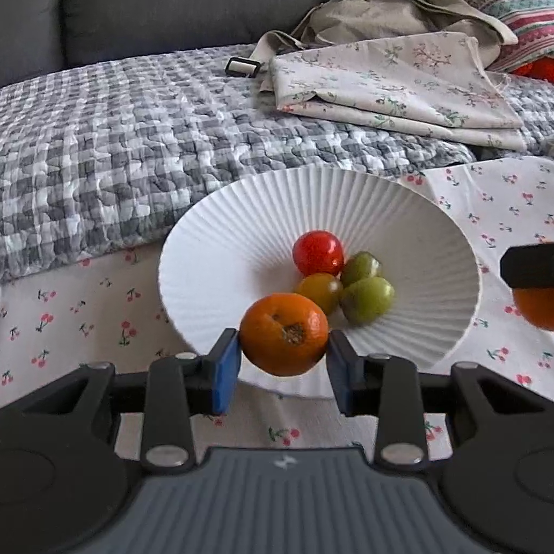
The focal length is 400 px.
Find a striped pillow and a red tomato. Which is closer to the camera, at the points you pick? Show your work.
Striped pillow: pixel (553, 22), depth ≈ 46.5 cm
Red tomato: pixel (317, 253), depth ≈ 26.9 cm
Depths: 26.9 < 46.5
Closer to the camera: red tomato
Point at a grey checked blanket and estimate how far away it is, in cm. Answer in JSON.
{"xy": [64, 168], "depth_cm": 31.6}
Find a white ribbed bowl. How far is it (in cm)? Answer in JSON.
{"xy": [228, 253], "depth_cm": 28.8}
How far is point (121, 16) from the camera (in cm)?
63.2
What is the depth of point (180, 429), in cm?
6.7
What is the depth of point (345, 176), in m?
0.335
